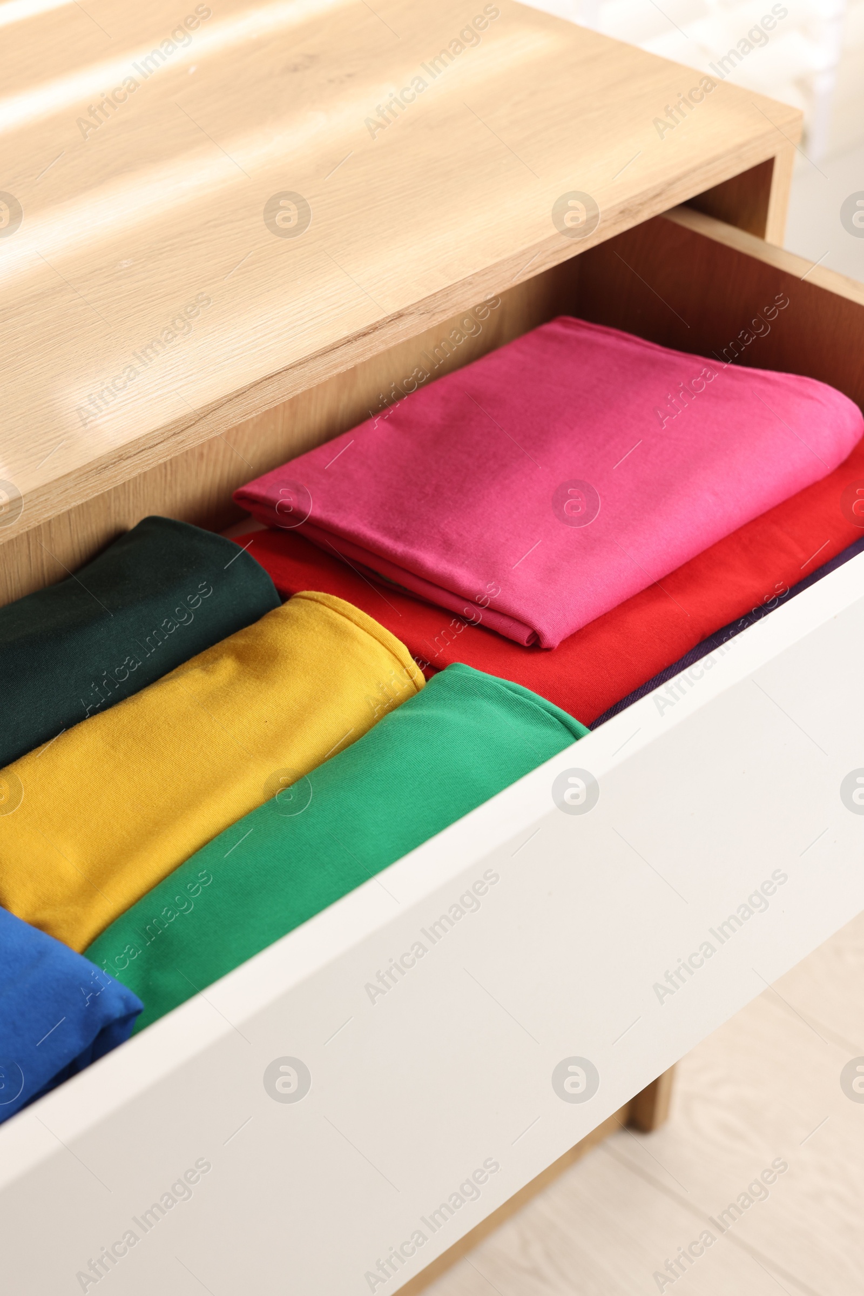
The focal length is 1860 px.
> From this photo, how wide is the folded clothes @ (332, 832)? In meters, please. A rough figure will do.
Measured across, the folded clothes @ (332, 832) comes to 0.10 meters.
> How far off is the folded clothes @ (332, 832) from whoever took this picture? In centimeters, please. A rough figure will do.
The folded clothes @ (332, 832) sits 91 centimeters from the camera.
